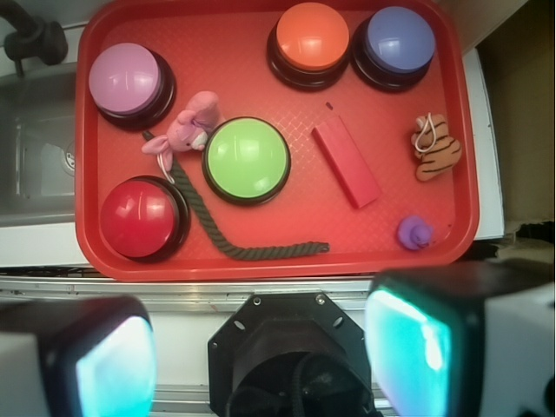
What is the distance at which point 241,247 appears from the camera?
1.016 ft

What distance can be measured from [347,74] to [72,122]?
33.3cm

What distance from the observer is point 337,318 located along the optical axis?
29.1cm

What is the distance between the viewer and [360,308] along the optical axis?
29.9 cm

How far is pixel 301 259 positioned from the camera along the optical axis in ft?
1.00

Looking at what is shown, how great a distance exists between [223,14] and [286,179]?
20.9 cm

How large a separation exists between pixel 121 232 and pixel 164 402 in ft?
0.65

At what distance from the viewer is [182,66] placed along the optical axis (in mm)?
316

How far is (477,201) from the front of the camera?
0.961ft

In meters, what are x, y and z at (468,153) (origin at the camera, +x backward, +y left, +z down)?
(-0.291, -0.217, -0.063)

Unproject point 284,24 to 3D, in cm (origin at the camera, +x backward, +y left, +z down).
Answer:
(-28.3, -2.1, -19.1)

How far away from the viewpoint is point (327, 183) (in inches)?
12.06

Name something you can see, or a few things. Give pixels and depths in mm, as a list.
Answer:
- green button (248, 158): 275 mm
- red button (141, 217): 284 mm
- red tray (260, 261): 307 mm

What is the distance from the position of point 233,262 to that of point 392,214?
0.18 meters

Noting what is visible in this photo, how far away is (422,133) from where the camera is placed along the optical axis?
10.86 inches
